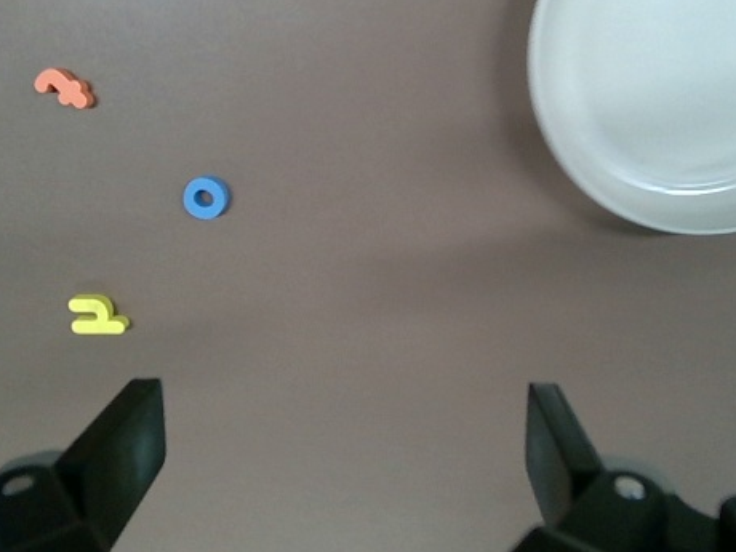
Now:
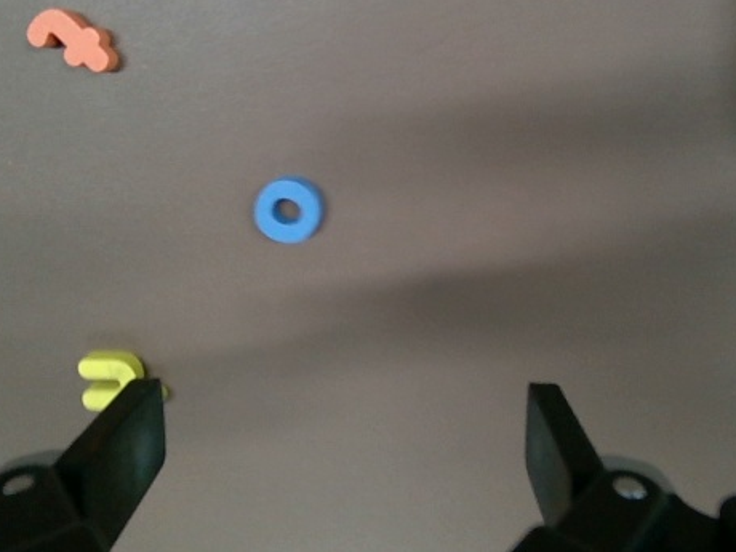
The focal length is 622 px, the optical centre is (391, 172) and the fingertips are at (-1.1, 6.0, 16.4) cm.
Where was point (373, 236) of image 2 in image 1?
[262, 214]
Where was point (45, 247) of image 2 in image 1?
[46, 223]
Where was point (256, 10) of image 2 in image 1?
[183, 68]
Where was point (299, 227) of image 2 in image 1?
[213, 209]
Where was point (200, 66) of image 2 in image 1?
[147, 104]
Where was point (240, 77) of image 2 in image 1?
[173, 111]
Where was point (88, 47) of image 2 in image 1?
[74, 92]
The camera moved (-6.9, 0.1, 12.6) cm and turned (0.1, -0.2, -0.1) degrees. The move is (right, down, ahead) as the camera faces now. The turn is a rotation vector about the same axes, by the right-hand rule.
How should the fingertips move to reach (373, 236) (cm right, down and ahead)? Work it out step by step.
Same point in image 1: (262, 214)
Lens distortion: small
Without the rotation = (262, 214) rotated by (-0.1, 0.2, 0.1) degrees = (264, 215)
Disparity in x = 264 - 373 = -109 px
Pixels from centre = 264 - 391 = -127 px
Depth = (focal length * move right - pixels from centre * move ahead) / disparity = (622 * (-6.9) - (-127) * 12.6) / (-109) = (-4291.8 - (-1600.2)) / (-109) = -2691.6 / (-109) = 24.7 cm
Right of the camera = (x - centre x) * depth / focal length = (373 - 391) * 24.7 / 622 = -0.7 cm
Down from the camera = (y - centre y) * depth / focal length = (236 - 172) * 24.7 / 622 = 2.5 cm
Offset = (right, down, depth) - fingertips = (-0.7, 2.5, 24.7) - (-1.1, 6.0, 16.4) = (0.4, -3.5, 8.3) cm
Between the fingers? no
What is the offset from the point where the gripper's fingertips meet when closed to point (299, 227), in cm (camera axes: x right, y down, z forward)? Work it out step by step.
Same point in image 1: (213, 209)
Lens distortion: small
Without the rotation = (213, 209) rotated by (-0.1, 0.2, 0.1) degrees = (215, 210)
Disparity in x = 215 - 299 = -84 px
Pixels from centre = 215 - 391 = -176 px
Depth = (focal length * move right - pixels from centre * move ahead) / disparity = (622 * (-6.9) - (-176) * 12.6) / (-84) = (-4291.8 - (-2217.6)) / (-84) = -2074.2 / (-84) = 24.7 cm
Right of the camera = (x - centre x) * depth / focal length = (299 - 391) * 24.7 / 622 = -3.7 cm
Down from the camera = (y - centre y) * depth / focal length = (227 - 172) * 24.7 / 622 = 2.2 cm
Offset = (right, down, depth) - fingertips = (-3.7, 2.2, 24.7) - (-1.1, 6.0, 16.4) = (-2.6, -3.8, 8.3) cm
Between the fingers? no
